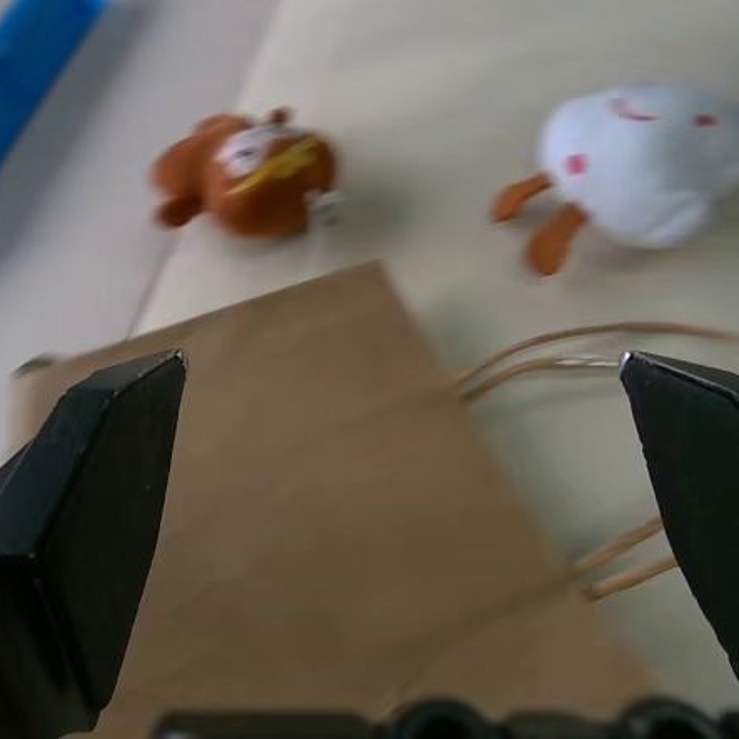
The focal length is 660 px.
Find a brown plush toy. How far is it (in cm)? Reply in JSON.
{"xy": [246, 172], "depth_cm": 28.3}
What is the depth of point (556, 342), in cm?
23.7
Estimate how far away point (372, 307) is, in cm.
24.2
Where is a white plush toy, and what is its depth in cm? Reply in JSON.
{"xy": [639, 159], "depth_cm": 22.7}
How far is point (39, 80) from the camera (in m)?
0.47
